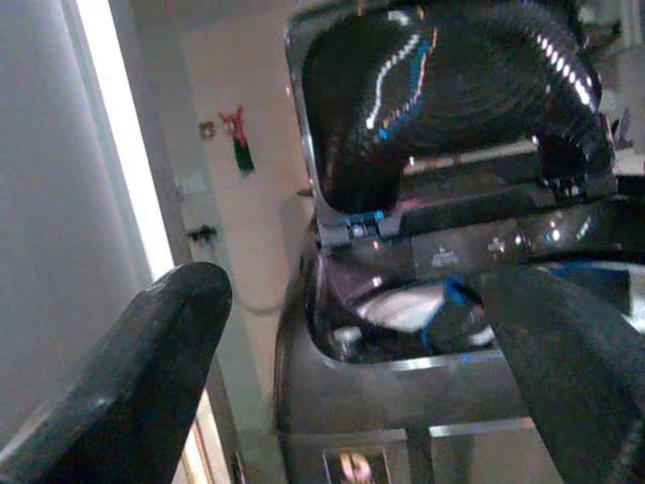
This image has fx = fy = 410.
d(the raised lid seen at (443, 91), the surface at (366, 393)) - 0.459 m.
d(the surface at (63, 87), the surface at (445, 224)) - 0.545 m.
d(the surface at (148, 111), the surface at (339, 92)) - 0.396 m.
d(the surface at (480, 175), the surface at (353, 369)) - 0.471 m.
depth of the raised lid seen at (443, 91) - 0.584 m.
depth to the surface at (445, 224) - 0.648 m.
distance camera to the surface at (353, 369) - 0.307 m.
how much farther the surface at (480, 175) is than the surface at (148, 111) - 0.395 m.
